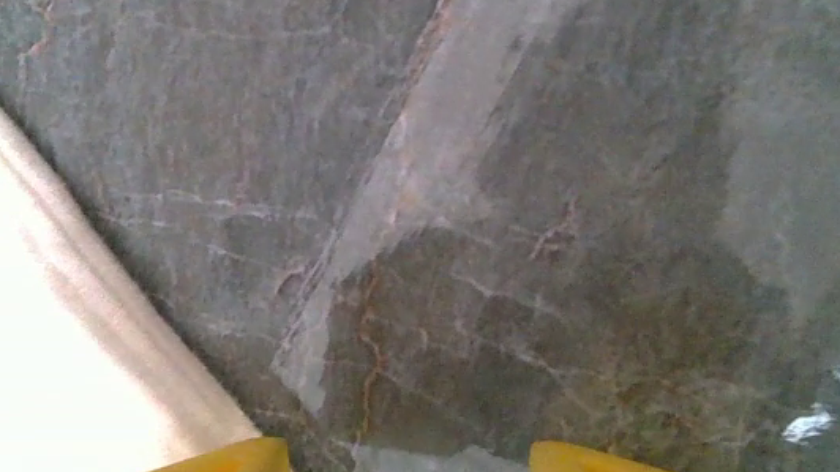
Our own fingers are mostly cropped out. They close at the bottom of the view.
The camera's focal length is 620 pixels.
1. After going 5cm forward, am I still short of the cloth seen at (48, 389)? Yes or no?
No.
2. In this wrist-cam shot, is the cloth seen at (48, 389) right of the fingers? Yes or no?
No.
